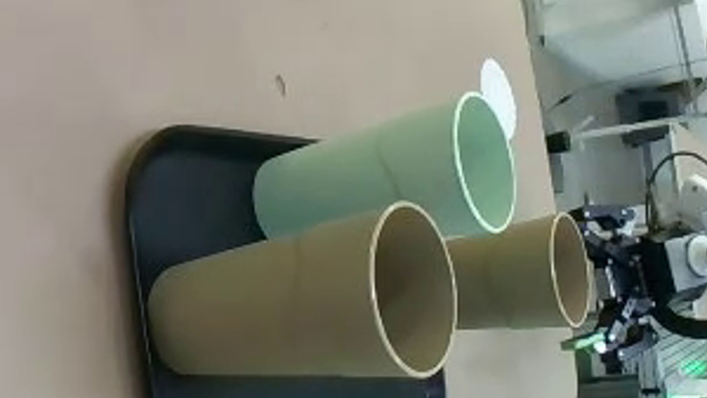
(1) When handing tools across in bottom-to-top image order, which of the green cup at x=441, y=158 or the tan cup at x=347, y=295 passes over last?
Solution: the green cup
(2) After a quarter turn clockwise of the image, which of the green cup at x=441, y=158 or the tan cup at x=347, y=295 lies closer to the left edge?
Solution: the tan cup
